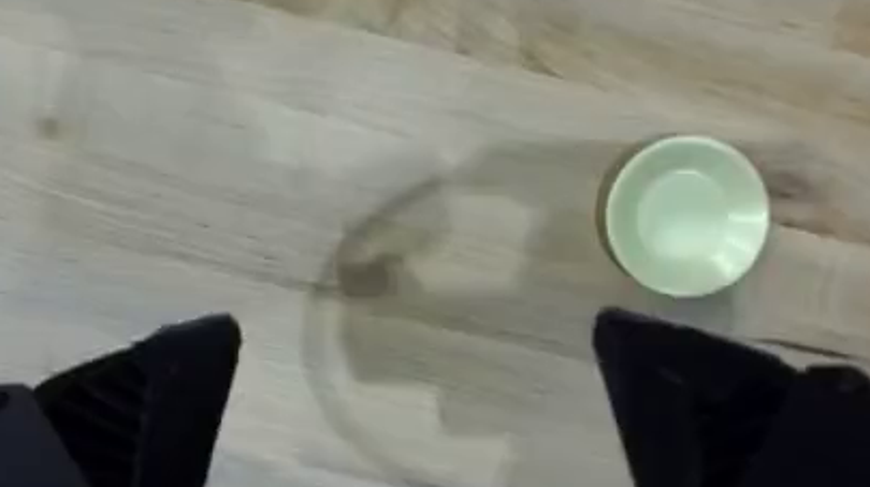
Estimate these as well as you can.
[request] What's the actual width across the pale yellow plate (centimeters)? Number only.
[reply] 8.4
